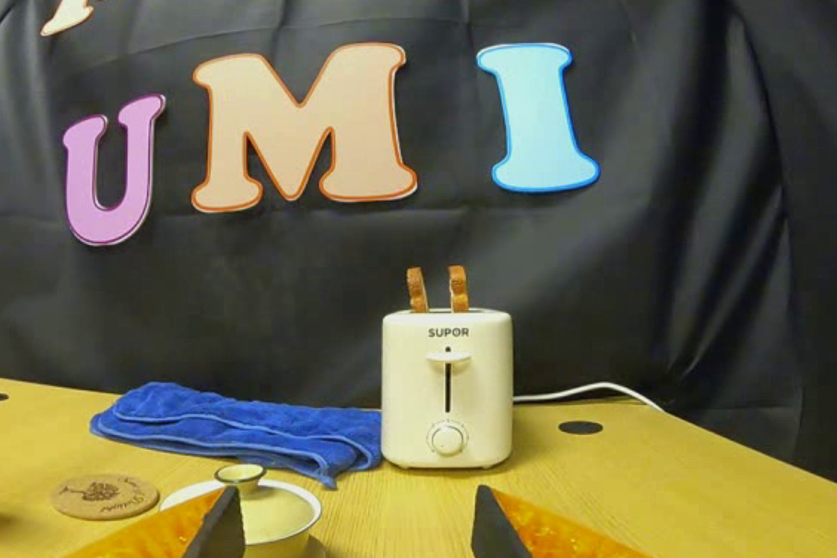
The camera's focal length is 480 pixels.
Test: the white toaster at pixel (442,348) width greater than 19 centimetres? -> no
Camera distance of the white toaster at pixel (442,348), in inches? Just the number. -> 17.6
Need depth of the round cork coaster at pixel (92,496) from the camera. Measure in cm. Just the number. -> 33.5
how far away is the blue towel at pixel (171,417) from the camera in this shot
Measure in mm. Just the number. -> 533
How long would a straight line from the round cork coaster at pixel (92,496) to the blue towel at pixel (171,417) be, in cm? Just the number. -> 20.0
